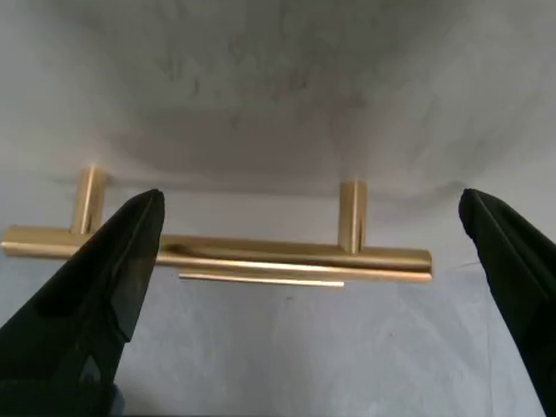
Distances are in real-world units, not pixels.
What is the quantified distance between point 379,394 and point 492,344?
0.526ft

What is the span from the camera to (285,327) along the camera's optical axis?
1.680 feet

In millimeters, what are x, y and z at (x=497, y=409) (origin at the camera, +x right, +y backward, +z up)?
(275, -484, -252)

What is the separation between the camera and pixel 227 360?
20.01 inches

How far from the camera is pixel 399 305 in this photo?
511mm

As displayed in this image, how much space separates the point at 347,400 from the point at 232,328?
0.173 m

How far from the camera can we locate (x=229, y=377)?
505 mm

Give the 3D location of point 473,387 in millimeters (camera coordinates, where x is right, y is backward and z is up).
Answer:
(248, -491, -227)

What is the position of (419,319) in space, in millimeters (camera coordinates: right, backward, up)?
(183, -506, -145)

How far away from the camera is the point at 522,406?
1.586ft

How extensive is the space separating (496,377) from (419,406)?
106 mm

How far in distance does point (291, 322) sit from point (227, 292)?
93mm

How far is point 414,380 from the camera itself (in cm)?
49.5

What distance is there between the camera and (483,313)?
508 mm

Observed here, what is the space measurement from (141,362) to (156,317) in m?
0.058

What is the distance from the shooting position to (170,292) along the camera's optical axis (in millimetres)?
526

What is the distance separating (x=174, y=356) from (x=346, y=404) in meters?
0.229

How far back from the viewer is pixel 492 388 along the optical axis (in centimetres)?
48.9
